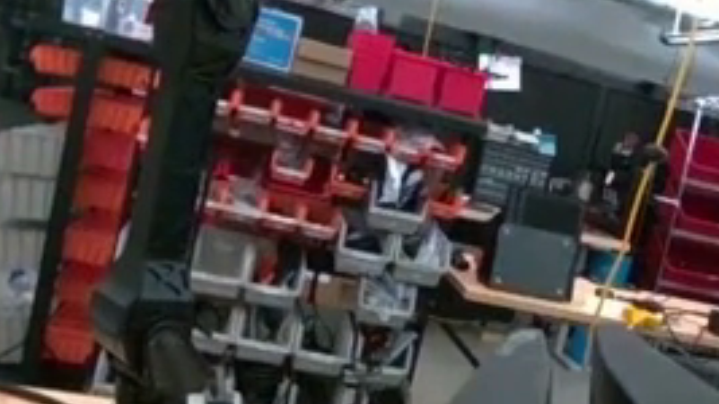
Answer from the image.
Operator: Distance of the point at x=362, y=367 from camera < 1 metre? Format: JSON
Robot: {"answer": false}
Operator: Please report the distance between the lens and the point at x=111, y=125. (in meters) Format: JSON
Robot: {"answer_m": 3.26}
Operator: How far back from the lens is the point at x=224, y=152, in meters? Format: JSON
Robot: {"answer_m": 2.72}
